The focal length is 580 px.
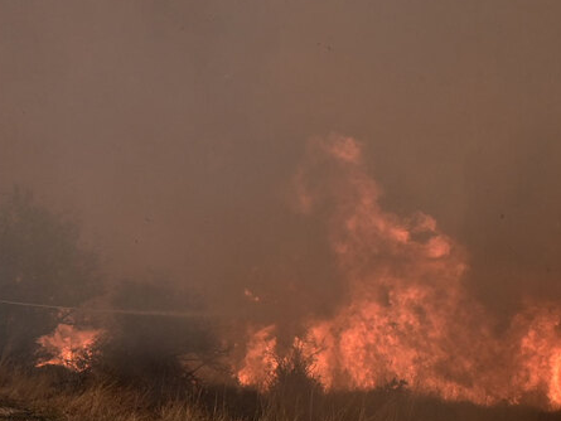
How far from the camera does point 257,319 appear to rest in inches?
756

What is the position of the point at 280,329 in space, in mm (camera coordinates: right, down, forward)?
(248, 3707, 18392)

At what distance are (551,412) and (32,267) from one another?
15380 mm

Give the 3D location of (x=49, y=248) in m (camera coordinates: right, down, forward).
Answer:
(-6.51, 1.13, 19.05)

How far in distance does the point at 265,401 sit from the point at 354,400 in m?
2.01

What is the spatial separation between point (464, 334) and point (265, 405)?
8.68m

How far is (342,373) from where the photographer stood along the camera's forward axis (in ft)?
53.3

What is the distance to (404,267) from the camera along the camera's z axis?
2084 cm

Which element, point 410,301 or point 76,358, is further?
point 410,301

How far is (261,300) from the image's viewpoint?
21.4m

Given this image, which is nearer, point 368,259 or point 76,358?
point 76,358

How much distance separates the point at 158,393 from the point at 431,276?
33.9 feet

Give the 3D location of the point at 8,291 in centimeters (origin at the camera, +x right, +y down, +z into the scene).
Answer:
(-740, 230, 1858)

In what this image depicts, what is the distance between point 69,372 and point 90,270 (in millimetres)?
4759

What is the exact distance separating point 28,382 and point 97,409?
12.0ft

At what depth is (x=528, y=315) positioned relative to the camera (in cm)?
1971

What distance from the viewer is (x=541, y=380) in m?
16.9

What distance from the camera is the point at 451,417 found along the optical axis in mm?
14431

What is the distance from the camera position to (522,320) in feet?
63.7

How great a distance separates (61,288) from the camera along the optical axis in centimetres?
1869

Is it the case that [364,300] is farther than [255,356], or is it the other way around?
[364,300]
